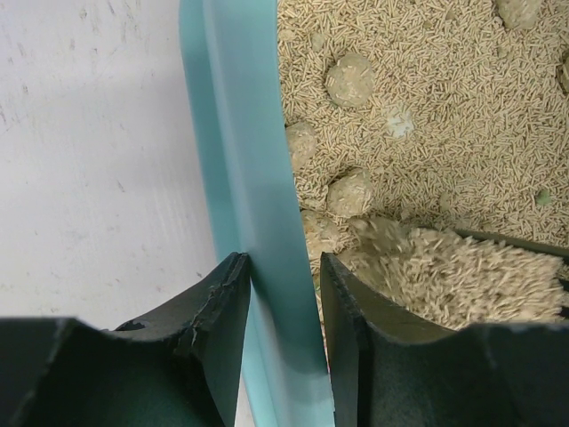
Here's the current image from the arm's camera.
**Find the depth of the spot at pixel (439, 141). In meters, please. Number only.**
0.253

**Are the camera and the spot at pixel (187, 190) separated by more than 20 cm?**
Yes

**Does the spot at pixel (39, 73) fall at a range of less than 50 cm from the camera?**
Yes

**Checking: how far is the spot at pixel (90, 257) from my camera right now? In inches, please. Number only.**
10.7

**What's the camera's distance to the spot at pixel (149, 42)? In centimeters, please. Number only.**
24.7

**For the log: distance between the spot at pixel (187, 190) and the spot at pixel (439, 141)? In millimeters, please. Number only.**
191

